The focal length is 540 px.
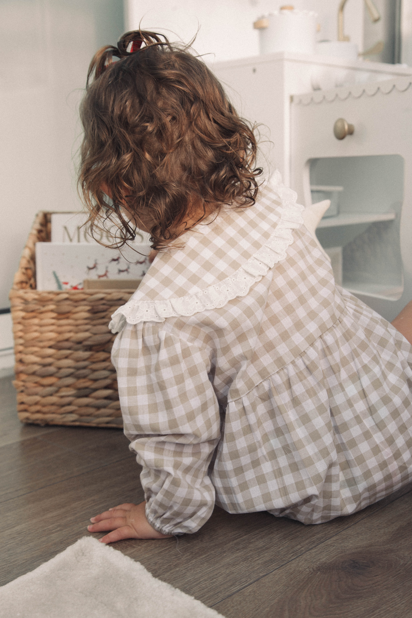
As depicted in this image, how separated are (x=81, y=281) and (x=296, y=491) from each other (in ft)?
2.10

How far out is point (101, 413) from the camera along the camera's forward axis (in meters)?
1.01

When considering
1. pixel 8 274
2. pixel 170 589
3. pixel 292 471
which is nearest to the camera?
pixel 170 589

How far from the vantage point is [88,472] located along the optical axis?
0.86 m

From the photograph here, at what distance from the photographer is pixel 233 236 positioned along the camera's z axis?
0.70 m

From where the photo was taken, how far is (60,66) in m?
1.40

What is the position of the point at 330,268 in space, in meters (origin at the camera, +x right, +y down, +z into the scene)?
(0.18, -0.06, 0.77)

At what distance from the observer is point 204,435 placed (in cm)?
65

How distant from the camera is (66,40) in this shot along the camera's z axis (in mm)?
1398

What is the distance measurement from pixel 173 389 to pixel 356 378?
9.8 inches

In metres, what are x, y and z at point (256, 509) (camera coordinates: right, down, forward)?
(0.06, 0.25, 0.68)

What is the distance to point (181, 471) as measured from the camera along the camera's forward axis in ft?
2.13

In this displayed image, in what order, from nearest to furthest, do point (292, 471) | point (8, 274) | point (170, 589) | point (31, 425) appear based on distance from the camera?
point (170, 589), point (292, 471), point (31, 425), point (8, 274)

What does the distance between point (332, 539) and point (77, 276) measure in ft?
2.31

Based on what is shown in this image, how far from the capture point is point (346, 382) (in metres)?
0.70

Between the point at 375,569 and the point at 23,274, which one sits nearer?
the point at 375,569

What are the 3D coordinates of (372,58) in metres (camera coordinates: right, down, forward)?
(0.59, -0.88, 1.90)

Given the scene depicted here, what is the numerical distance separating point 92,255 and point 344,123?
21.8 inches

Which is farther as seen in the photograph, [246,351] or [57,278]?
[57,278]

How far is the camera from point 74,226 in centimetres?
123

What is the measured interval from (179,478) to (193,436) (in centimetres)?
5

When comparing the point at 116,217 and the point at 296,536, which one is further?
the point at 116,217

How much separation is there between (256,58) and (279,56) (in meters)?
0.06
